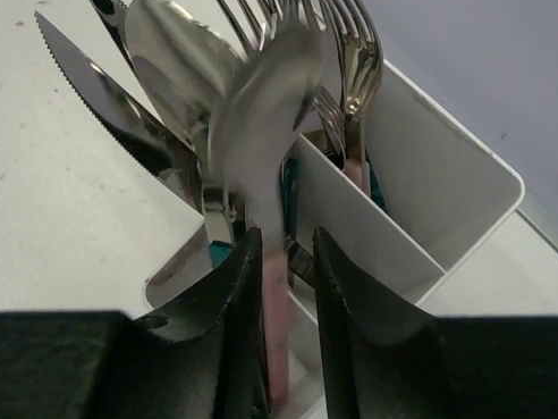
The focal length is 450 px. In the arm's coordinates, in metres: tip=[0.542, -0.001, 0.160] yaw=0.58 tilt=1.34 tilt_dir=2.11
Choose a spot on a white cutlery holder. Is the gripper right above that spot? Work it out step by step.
White cutlery holder: pixel (448, 190)
Going straight down, the gripper lands at: (251, 307)
Gap right in the image ~ 0.087 m
Gap up in the image ~ 0.040 m
Image right, in the arm's axes = (cos(yaw), sin(yaw)) = (cos(0.58), sin(0.58)) = (0.836, 0.548)
Image up, in the arm's axes = (-sin(yaw), cos(yaw)) = (-0.548, 0.836)
Move = gap right * image right + gap up * image up = 0.087 * (0.836, 0.548) + 0.040 * (-0.548, 0.836) = (0.051, 0.081) m
New position = tip + move = (0.542, -0.001) + (0.051, 0.081) = (0.593, 0.080) m
Length of the move = sqrt(0.051**2 + 0.081**2) = 0.096 m
Lined up (within 0.02 m)? 0.096 >= 0.02, so no
